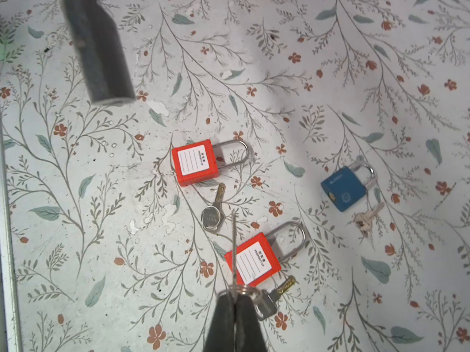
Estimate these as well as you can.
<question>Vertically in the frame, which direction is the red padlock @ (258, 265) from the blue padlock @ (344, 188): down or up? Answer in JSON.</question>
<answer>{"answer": "down"}</answer>
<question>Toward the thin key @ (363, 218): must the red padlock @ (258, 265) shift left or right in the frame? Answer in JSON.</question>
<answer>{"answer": "right"}</answer>
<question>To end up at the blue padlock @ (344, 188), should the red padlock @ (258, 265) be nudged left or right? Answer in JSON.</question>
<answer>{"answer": "right"}</answer>
